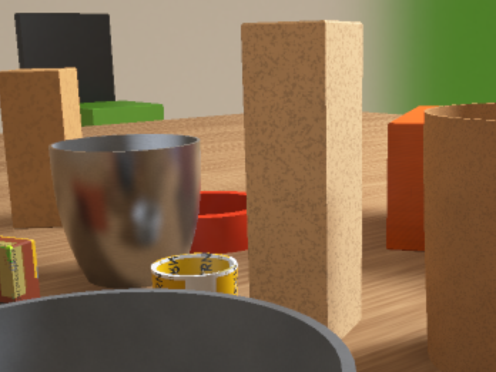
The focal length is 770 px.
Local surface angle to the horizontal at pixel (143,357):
71°
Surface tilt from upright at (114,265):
19°
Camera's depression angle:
10°
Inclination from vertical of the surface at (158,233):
12°
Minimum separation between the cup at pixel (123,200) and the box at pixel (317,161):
0.07 m
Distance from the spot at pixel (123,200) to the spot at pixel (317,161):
0.13 m
